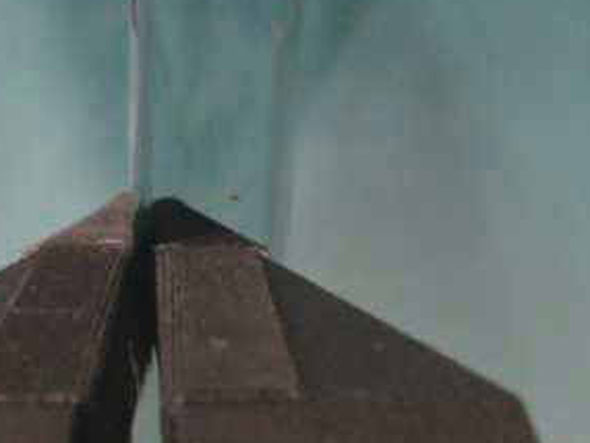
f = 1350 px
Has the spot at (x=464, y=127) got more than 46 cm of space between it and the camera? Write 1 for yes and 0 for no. 0
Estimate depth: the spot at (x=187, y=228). Looks like 13.7 cm.
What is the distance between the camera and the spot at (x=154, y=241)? 13.6 cm or so.
